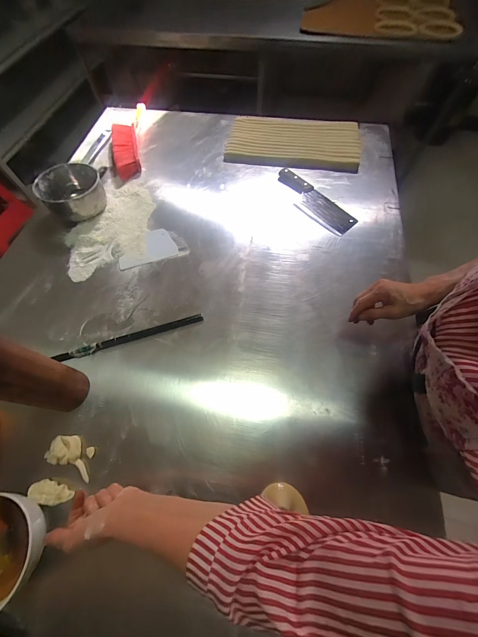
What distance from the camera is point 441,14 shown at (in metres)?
1.339

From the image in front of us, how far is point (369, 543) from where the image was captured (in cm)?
20.1

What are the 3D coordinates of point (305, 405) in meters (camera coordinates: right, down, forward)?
(0.131, 0.172, 0.507)

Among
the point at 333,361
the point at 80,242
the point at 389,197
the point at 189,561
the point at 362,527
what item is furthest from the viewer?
the point at 389,197

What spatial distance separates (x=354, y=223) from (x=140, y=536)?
31.39 inches

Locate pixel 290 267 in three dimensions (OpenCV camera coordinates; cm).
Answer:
(13.2, -13.1, 65.3)

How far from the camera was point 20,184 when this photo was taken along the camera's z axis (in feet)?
6.248

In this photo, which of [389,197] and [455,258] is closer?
[389,197]

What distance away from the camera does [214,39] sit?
1.305m

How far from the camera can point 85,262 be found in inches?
26.42

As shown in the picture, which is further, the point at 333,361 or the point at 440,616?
the point at 333,361

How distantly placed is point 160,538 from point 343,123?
1.220 m

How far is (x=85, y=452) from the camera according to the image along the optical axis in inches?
18.87

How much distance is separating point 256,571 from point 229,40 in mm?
1957

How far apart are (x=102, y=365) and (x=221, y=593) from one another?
44.8 cm

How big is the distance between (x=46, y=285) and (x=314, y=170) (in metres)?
0.853

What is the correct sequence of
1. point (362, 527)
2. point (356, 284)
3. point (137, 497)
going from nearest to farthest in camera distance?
point (362, 527)
point (137, 497)
point (356, 284)

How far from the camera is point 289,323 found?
0.583 metres

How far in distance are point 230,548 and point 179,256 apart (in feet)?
1.948

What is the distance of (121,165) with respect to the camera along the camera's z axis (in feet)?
2.579

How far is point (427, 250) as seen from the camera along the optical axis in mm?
1742

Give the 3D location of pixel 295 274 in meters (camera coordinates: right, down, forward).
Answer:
(0.141, -0.111, 0.643)
